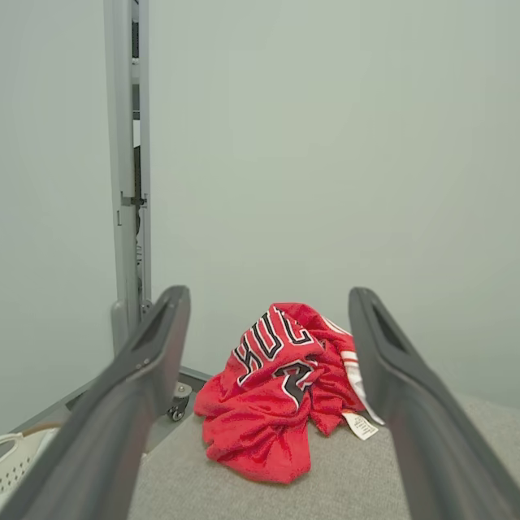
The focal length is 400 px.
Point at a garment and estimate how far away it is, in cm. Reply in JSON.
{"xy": [283, 385], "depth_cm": 39.3}
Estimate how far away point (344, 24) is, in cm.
66.3
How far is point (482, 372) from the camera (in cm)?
71.7
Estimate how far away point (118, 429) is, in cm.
6.8
